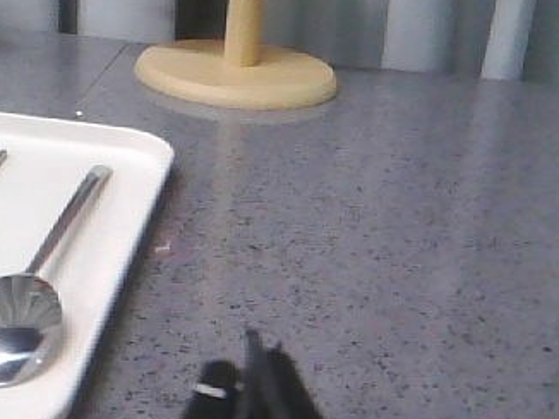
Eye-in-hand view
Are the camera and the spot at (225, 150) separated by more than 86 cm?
no
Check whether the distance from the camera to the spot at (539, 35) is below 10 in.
no
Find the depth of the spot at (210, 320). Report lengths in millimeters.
around 315 mm
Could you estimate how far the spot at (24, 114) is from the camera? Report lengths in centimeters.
around 50.0 cm
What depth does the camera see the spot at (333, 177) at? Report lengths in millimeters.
around 463 mm
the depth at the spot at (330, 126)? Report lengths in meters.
around 0.546 m
